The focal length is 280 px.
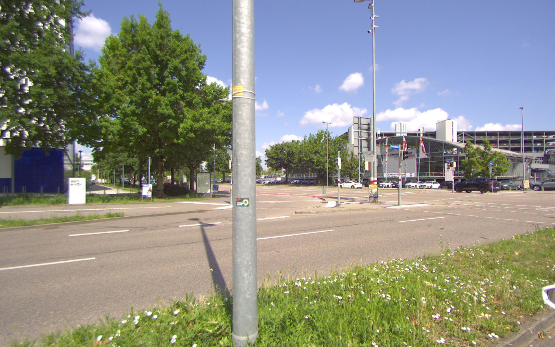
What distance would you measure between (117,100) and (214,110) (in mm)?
7817

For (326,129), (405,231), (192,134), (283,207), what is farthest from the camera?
(326,129)

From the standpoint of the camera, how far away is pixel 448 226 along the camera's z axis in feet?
28.5

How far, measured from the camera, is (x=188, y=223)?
30.4 feet

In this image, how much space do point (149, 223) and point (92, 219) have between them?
323 centimetres

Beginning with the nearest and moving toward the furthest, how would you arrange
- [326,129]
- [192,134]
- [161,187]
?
1. [192,134]
2. [161,187]
3. [326,129]

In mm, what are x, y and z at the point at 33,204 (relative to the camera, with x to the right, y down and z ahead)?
(-12998, 1459, 15054)

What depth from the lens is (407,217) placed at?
1055 centimetres

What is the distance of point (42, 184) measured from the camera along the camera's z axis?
30512 mm

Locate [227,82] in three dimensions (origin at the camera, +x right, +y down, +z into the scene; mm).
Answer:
(-386, -667, 2119)

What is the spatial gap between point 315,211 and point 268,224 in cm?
375

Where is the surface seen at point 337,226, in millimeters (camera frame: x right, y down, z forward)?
(1769, 1478, 8650)

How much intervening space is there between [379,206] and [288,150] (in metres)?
62.0

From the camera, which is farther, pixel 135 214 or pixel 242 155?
pixel 135 214

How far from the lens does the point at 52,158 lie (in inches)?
1220

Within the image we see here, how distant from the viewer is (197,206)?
52.8 feet

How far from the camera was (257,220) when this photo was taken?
32.6 feet

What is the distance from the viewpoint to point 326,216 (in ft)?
36.1

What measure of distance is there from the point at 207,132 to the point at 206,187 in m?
5.10

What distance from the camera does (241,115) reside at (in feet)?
6.92

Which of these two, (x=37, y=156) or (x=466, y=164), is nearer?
(x=37, y=156)

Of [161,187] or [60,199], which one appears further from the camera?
[161,187]

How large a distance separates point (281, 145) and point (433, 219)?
6243cm
